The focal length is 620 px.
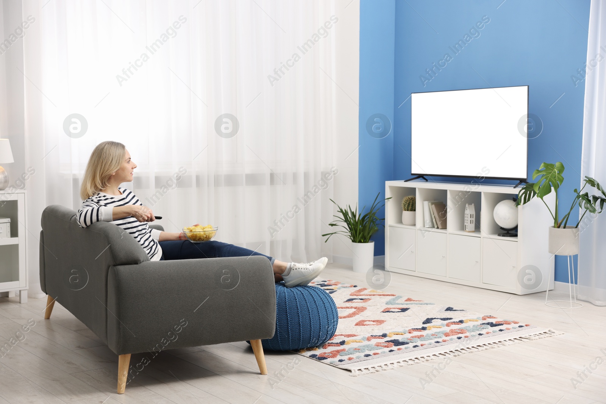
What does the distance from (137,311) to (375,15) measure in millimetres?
4115

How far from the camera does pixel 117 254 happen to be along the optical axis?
2549mm

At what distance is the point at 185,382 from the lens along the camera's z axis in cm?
274

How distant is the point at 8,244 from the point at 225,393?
236 centimetres

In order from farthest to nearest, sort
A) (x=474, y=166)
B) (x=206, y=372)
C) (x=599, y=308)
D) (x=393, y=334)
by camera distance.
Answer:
(x=474, y=166) → (x=599, y=308) → (x=393, y=334) → (x=206, y=372)

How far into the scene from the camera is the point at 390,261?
542 centimetres

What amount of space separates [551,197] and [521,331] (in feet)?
4.59

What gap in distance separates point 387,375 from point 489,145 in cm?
258

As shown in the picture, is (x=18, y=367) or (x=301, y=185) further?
(x=301, y=185)

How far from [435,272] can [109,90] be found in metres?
2.90

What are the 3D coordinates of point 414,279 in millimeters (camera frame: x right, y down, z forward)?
(909, 634, 5039)

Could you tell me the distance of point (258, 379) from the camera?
278 centimetres

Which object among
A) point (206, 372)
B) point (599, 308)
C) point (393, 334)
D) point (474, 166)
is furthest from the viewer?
point (474, 166)

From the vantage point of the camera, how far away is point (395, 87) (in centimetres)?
592

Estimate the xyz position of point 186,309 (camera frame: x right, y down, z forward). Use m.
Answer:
(-0.49, 0.45, 2.61)

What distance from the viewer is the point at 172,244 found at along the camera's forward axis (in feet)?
11.6

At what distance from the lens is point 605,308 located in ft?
13.5

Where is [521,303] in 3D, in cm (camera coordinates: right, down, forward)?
(150, 69, 425)

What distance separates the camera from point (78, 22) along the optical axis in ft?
14.5

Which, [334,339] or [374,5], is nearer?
[334,339]

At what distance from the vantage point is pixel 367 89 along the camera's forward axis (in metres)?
5.76

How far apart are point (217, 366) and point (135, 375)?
1.25ft

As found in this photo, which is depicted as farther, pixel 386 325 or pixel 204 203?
pixel 204 203
